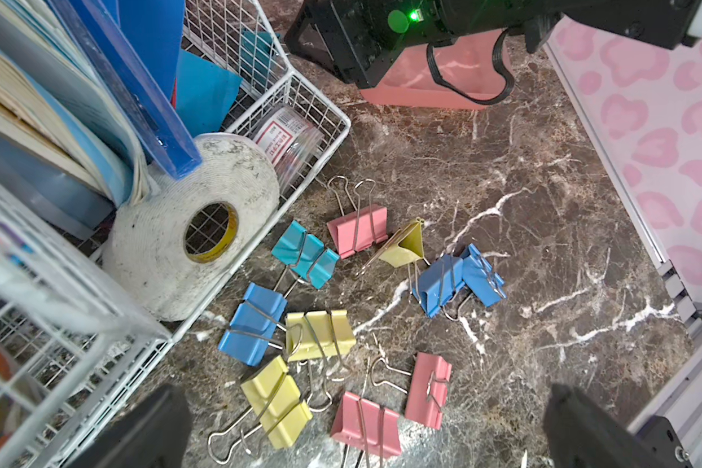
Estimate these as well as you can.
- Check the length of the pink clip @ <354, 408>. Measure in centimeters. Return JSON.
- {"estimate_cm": 5.4}
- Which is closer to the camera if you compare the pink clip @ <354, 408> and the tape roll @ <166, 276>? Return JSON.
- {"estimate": "tape roll"}
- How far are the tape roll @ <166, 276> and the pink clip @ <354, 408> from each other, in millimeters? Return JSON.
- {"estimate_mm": 173}
